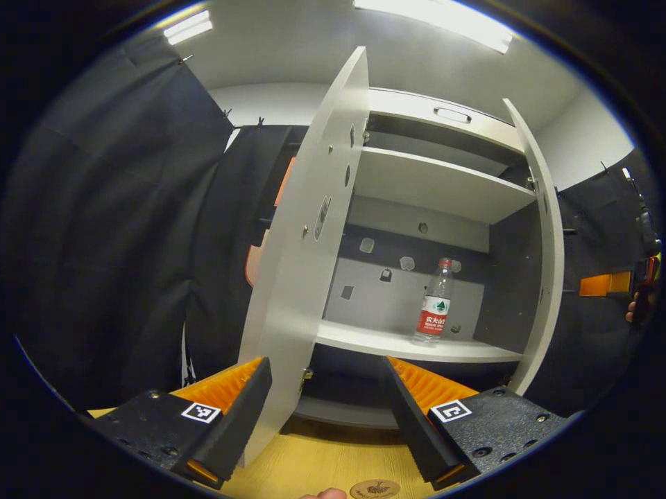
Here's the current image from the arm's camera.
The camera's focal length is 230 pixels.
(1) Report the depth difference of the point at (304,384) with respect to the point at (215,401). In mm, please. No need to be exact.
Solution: 418 millimeters.
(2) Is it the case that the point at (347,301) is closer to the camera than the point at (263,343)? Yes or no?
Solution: No.
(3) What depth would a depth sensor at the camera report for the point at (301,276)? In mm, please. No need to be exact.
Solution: 199 millimeters.
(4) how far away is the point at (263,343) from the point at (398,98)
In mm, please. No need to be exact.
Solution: 706 millimeters.
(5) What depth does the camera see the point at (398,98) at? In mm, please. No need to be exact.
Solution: 479 millimeters.
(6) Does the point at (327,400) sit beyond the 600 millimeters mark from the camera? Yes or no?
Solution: No.
